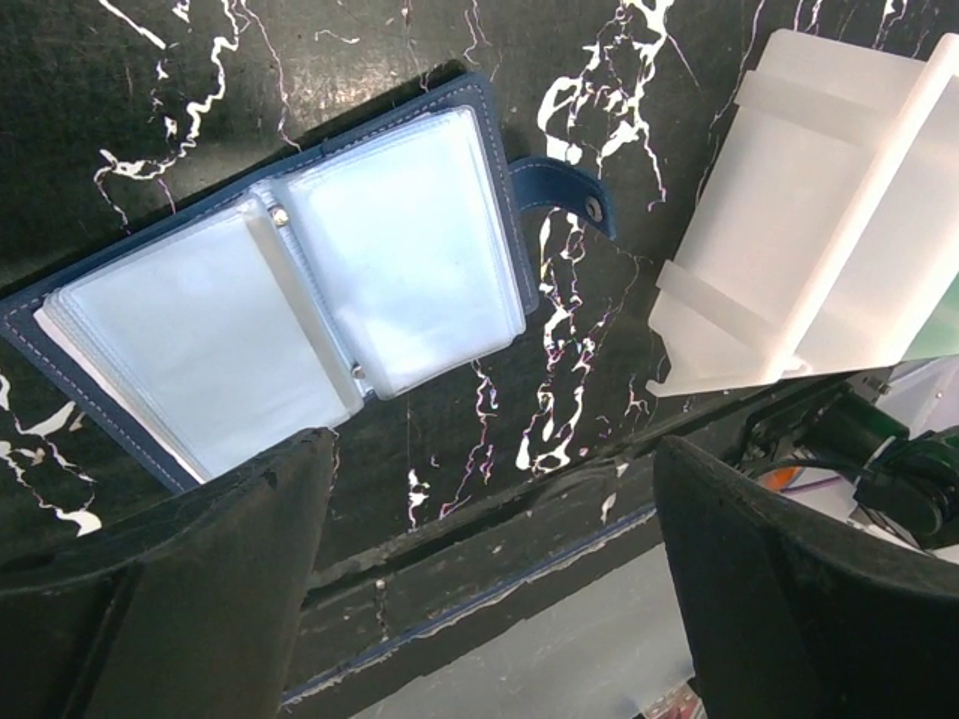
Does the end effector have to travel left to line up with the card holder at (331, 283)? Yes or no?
yes

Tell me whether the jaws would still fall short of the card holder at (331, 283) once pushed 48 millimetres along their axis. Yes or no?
yes

